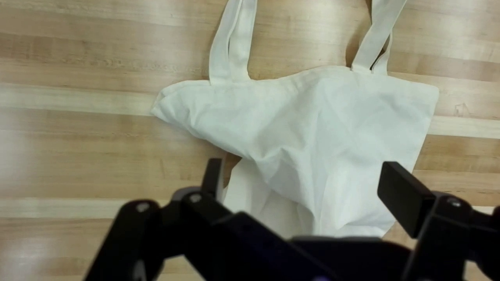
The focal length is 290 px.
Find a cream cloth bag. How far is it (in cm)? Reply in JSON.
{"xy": [315, 124], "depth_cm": 28.1}
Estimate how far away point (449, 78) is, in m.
0.391
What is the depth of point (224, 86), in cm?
32.6
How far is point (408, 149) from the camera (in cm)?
39.3
